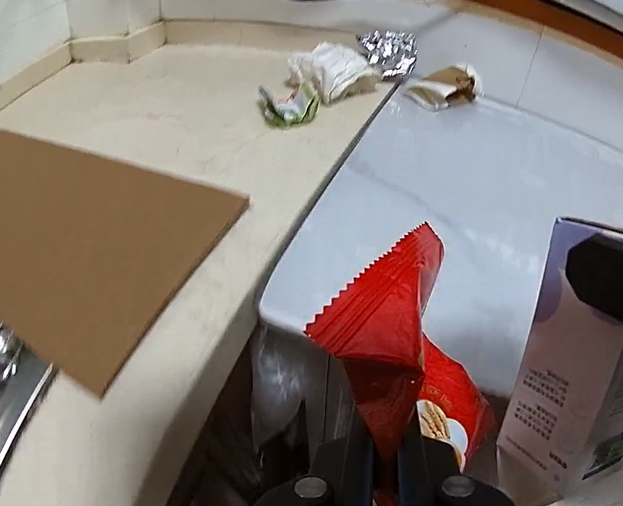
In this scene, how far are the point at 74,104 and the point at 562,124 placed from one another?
66.4cm

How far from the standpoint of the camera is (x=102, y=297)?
0.24 m

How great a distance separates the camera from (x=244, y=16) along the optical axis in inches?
22.06

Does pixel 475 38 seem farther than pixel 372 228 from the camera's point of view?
Yes

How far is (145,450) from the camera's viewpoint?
0.591 ft

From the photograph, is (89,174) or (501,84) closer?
(89,174)

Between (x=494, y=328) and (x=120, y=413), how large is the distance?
228 mm

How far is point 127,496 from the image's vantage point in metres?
0.16

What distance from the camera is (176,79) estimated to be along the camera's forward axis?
508 mm

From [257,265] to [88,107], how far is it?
0.38 metres

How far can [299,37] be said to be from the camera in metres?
0.55

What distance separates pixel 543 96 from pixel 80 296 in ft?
1.84

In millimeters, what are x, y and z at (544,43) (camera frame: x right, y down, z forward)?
(280, -282, 419)

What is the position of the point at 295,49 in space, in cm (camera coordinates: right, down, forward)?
(-3.6, -30.5, 56.9)

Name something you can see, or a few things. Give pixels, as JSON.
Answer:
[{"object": "crumpled red snack wrapper", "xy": [397, 331]}, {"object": "carton", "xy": [584, 370]}]

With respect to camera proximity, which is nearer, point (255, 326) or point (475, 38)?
point (255, 326)

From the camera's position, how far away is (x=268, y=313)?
0.25 m

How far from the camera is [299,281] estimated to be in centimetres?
26.4
